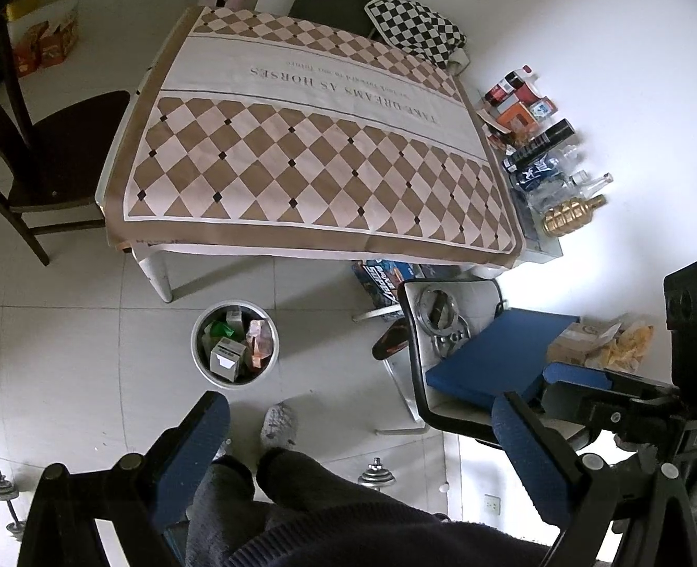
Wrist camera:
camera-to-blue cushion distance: 31 inches.
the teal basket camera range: Not in the image.
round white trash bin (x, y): column 235, row 345
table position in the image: column 304, row 153
